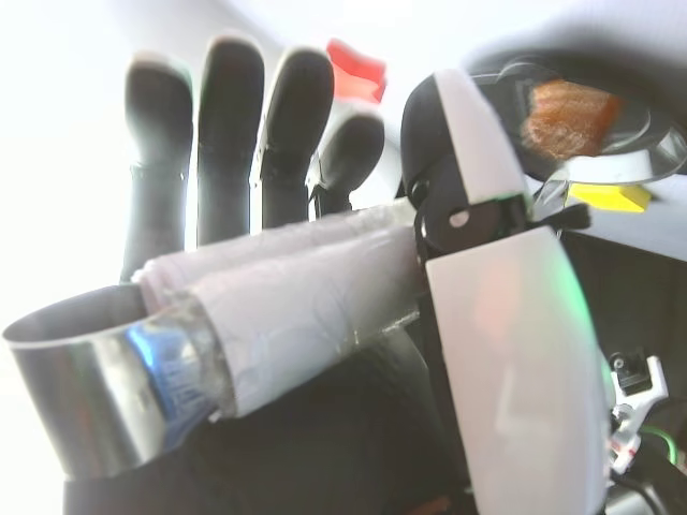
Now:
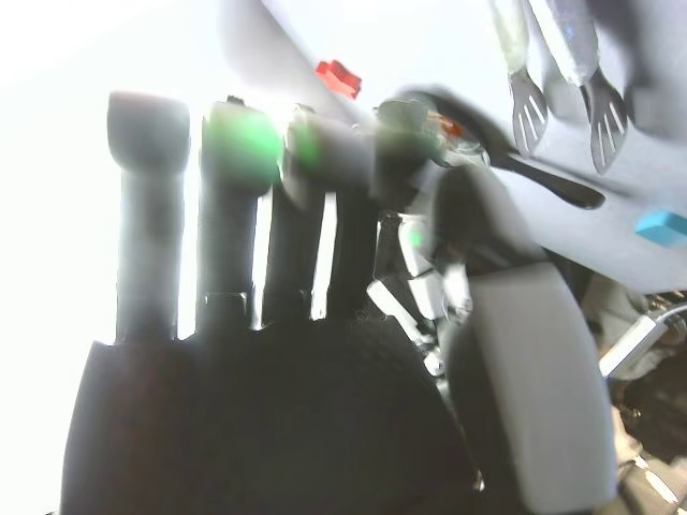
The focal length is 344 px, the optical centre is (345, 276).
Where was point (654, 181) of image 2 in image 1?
out of view
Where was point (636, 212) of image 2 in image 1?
out of view
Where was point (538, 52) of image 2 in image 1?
out of view
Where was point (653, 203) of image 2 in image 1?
out of view
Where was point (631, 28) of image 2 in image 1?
out of view
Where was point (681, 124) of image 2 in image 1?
out of view
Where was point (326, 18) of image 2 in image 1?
out of view
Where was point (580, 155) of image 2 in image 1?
out of view
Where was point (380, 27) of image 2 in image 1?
out of view
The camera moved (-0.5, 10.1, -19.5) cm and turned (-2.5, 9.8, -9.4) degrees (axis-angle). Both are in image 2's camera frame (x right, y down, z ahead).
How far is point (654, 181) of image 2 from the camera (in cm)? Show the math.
Same point in image 1: out of view, so can't triangulate
Depth ≈ 28.5 cm
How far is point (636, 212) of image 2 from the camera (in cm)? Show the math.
Same point in image 1: out of view, so can't triangulate
Depth ≈ 34.9 cm
